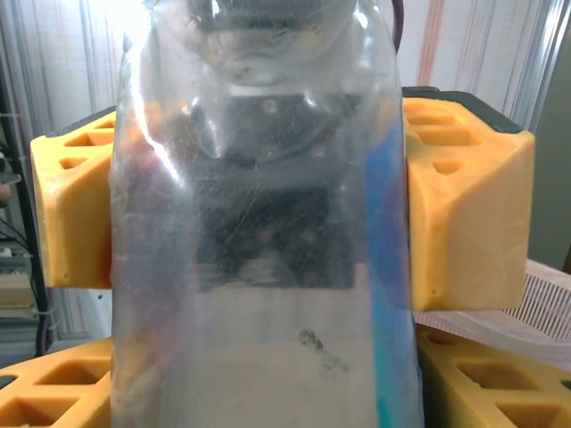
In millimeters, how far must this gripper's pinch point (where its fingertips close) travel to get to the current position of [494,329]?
396

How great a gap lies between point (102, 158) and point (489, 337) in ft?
1.492

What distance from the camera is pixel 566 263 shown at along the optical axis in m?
1.955

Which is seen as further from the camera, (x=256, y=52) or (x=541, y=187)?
(x=541, y=187)

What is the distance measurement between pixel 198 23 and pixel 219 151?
1.07 inches

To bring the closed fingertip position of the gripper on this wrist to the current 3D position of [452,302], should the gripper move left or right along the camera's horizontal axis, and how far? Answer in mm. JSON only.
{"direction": "right", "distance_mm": 25}

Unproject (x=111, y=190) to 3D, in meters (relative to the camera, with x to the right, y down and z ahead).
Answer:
(-0.030, -0.004, 0.061)

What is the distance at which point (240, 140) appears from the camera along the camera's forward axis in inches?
2.33

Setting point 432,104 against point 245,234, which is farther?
point 432,104

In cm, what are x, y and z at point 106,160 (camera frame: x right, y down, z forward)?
(-3.3, -0.9, 6.4)

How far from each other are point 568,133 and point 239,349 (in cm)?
246.3

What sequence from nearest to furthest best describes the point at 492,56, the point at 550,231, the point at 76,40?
the point at 76,40, the point at 492,56, the point at 550,231

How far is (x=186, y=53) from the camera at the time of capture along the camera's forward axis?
0.214 ft

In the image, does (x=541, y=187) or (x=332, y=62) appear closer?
(x=332, y=62)

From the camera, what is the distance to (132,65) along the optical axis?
66 millimetres

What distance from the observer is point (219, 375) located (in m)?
0.054

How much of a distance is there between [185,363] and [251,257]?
1.9cm

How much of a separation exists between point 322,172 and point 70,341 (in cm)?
91.1

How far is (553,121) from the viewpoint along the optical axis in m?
1.960

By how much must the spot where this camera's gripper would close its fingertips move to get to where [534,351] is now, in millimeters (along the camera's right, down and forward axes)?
(271, 117, 282)

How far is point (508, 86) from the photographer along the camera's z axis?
29.14 inches

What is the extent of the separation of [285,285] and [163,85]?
0.138 ft

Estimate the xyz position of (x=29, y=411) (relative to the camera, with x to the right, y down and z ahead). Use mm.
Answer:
(-44, 34, 60)

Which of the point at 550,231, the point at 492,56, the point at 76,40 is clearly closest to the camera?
the point at 76,40

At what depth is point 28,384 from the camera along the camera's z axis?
62mm

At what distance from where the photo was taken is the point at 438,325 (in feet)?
1.471

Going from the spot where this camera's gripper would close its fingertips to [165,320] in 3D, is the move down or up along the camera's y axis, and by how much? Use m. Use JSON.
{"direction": "up", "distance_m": 0.017}
